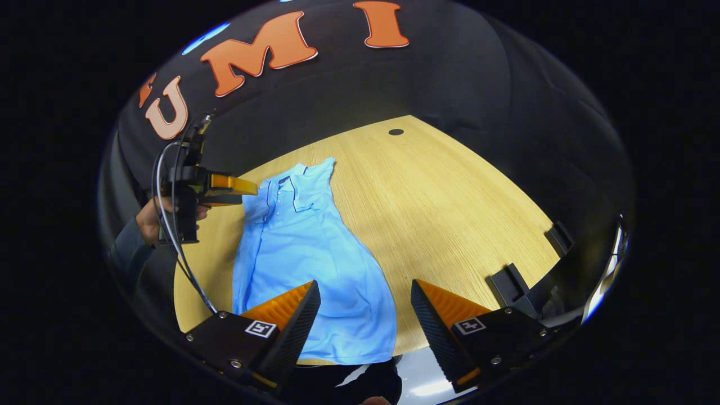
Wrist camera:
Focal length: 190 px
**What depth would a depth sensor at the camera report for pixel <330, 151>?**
Its depth is about 22.3 inches.

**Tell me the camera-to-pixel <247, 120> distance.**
Approximately 17.9 inches.

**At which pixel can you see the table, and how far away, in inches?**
<450, 214>, 11.8 inches

